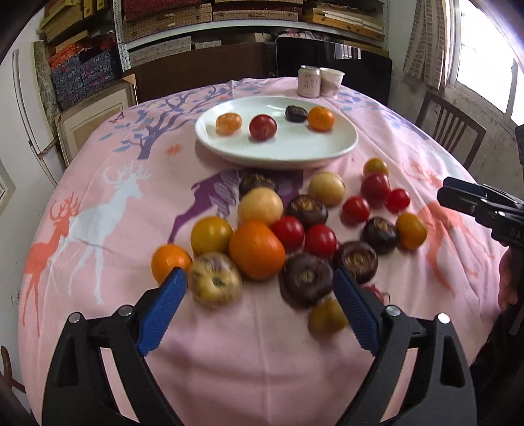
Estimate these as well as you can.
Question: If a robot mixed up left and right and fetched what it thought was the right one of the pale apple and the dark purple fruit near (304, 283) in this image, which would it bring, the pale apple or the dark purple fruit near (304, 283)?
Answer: The pale apple.

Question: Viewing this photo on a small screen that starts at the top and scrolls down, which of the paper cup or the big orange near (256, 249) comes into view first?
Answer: The paper cup.

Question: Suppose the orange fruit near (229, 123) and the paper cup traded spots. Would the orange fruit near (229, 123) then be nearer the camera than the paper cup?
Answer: No.

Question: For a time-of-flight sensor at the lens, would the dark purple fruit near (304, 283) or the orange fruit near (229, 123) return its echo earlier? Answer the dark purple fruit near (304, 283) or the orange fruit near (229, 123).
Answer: The dark purple fruit.

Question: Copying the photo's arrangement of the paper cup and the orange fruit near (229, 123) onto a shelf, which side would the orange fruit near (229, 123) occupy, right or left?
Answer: Left.

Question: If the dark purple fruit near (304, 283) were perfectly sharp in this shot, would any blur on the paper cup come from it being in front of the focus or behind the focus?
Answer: Behind the focus.

